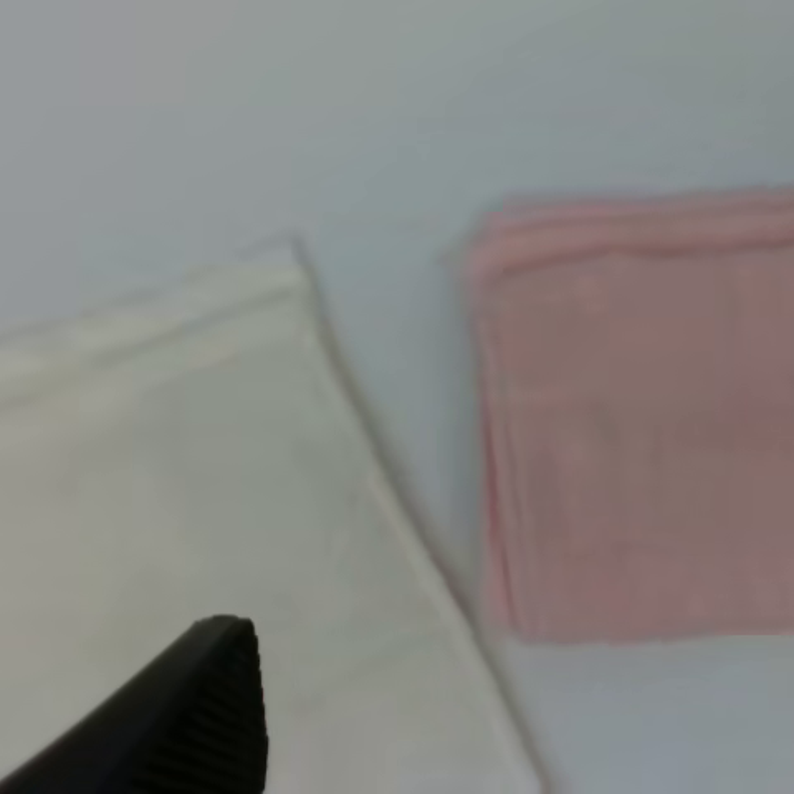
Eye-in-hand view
Prompt: To tow the cream-white towel at <172, 498> toward the nearer side edge of the picture, do you pull it left?
Response: Yes.

Prompt: One statement says the cream-white towel at <172, 498> is right of the image centre; another says it is left. Which should be rejected, the second or the first?
Response: The first.

